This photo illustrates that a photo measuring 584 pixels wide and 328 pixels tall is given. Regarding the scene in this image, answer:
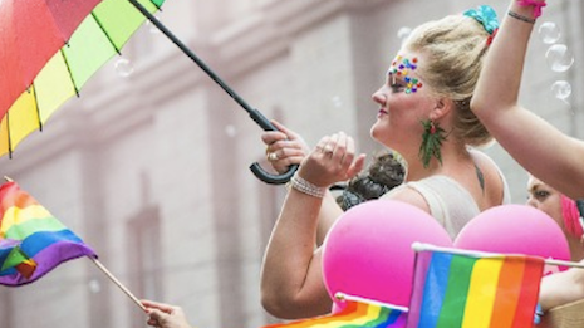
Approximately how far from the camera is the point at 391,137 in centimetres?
709

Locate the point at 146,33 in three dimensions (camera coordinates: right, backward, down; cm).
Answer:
(-138, -3207, -124)

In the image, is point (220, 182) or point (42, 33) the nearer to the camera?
point (42, 33)

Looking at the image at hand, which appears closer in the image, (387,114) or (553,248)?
(553,248)

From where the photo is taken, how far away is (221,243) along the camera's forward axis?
2867cm

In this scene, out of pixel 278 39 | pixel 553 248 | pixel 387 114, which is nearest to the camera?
pixel 553 248

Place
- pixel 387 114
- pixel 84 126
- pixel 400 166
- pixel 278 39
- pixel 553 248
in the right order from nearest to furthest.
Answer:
pixel 553 248
pixel 387 114
pixel 400 166
pixel 278 39
pixel 84 126

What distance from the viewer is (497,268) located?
5.10m

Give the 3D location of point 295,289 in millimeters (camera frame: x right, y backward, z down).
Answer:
(8, -6759, 251)

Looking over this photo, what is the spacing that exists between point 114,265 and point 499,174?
24716mm

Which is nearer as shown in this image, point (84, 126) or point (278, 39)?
point (278, 39)

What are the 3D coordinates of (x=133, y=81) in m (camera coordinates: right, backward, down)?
(-1.45, -30.91, -0.76)

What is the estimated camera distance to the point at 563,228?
26.3 feet

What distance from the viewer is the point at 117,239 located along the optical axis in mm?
32285

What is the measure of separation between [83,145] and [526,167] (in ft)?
88.7

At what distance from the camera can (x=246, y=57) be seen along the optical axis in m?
27.9

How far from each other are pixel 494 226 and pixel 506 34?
526 mm

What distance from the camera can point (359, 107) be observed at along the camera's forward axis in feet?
79.4

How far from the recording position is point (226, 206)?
1133 inches

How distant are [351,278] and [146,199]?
2535cm

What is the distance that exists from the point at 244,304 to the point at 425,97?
21.5 m

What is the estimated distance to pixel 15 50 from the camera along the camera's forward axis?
7.90 meters

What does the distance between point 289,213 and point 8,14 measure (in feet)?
5.44
